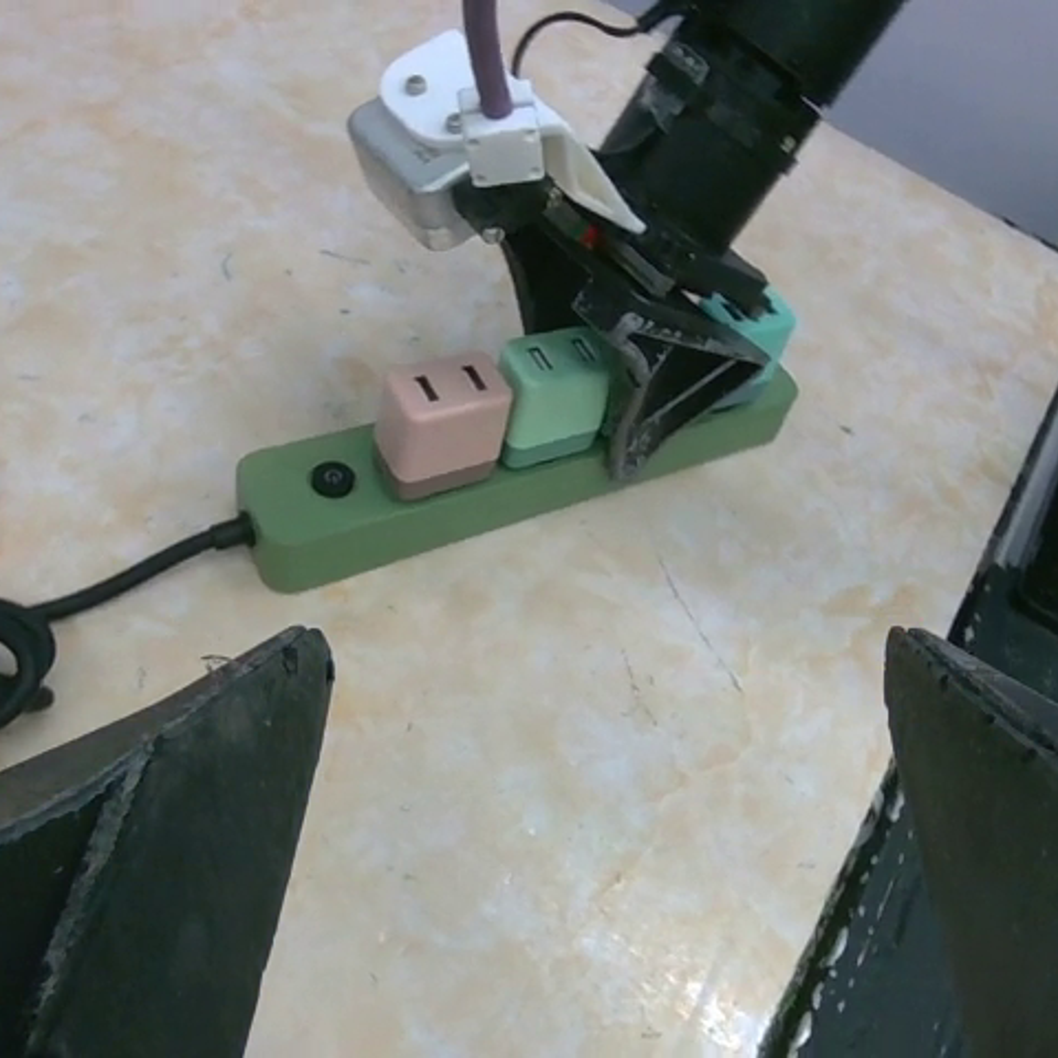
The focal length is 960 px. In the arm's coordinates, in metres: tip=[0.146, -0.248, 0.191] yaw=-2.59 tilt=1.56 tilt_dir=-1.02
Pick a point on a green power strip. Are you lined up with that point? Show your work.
Green power strip: at (331, 523)
Where the gripper would land if lowered vertically: (472, 970)
Offset right in the picture: about -0.066 m
Offset up in the picture: about 0.136 m
Picture right, in the arm's axes = (cos(yaw), sin(yaw)) = (cos(-2.59), sin(-2.59)) = (-0.852, -0.524)
Picture up, in the arm's axes = (-sin(yaw), cos(yaw)) = (0.524, -0.852)
Move = offset right * picture right + offset up * picture up = -0.066 * (-0.852, -0.524) + 0.136 * (0.524, -0.852) = (0.127, -0.081) m
Goal = tip + move = (0.146, -0.248) + (0.127, -0.081) = (0.273, -0.329) m
Length of the move = sqrt(0.127^2 + (-0.081)^2) = 0.151 m
Lined up (within 0.02 m)? 0.151 >= 0.02, so no
